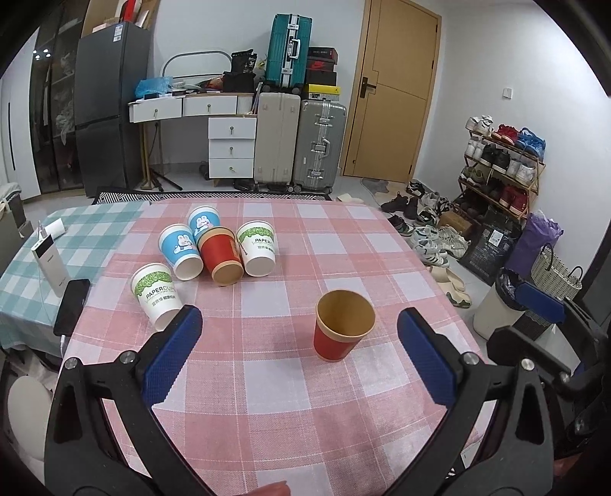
Pixel (361,136) and pixel (459,322) differ in depth, and the closer of them is pixel (459,322).
Pixel (446,166) and pixel (350,382) differ in depth, and the closer of them is pixel (350,382).
Pixel (169,412) and pixel (471,104) differ in depth, and the closer of them is pixel (169,412).
Seen from the camera, pixel (361,140) lies at a depth of 2.37 meters.
Measured in 3D, the distance from pixel (361,140) to pixel (459,322) is 2.40 meters.
